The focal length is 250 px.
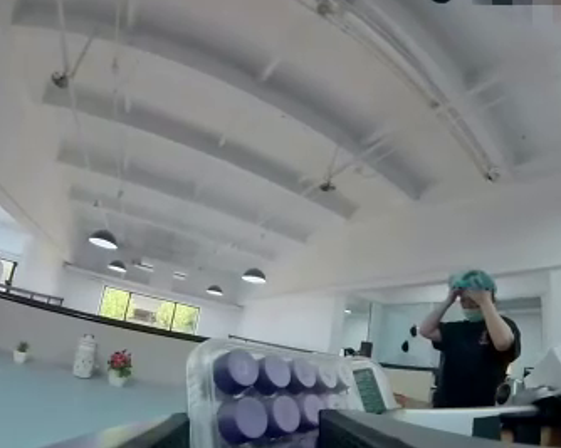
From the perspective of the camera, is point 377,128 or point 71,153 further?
point 71,153

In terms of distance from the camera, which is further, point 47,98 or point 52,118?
point 52,118

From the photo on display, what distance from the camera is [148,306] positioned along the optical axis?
5085 millimetres

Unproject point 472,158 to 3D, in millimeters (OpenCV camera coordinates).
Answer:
(2273, -880, 2763)

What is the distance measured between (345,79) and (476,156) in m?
1.730

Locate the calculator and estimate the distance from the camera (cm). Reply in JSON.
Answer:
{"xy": [370, 388], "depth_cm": 12.2}

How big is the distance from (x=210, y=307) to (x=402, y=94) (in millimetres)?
5470

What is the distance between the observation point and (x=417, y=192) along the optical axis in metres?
3.933

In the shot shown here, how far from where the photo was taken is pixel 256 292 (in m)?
6.112

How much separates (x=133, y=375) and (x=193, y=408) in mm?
1207

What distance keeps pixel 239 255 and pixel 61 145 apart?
462.0 centimetres

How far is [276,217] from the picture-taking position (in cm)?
548.8

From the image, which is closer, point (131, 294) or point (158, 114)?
point (158, 114)

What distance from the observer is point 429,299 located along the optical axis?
15.662 feet

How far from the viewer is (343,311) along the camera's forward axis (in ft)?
15.892

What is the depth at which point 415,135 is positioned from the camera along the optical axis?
308.8 centimetres

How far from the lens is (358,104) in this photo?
9.635 ft

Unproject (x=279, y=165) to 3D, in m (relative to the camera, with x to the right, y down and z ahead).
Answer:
(-0.008, -0.964, 4.249)
